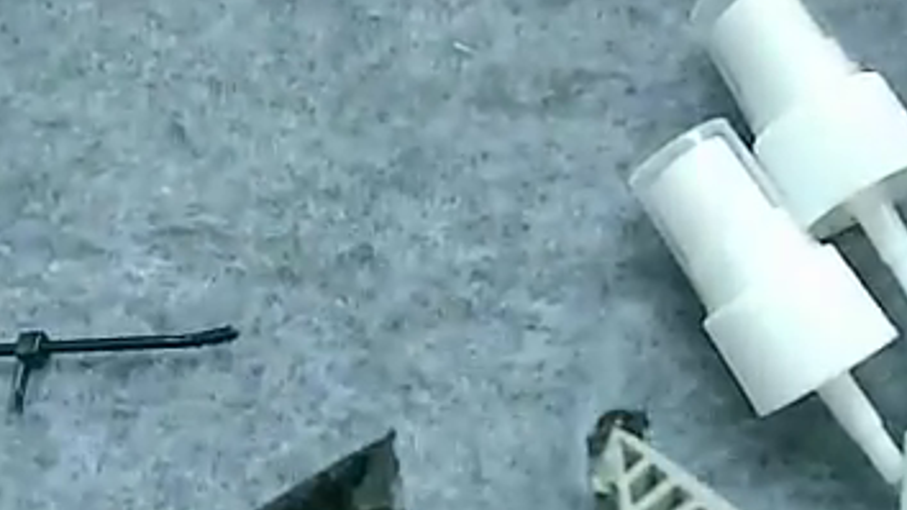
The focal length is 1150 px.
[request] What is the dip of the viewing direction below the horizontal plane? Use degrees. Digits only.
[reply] 71
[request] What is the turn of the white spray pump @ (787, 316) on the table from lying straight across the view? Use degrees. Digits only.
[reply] 61
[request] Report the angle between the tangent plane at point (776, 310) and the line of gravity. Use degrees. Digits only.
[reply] 87
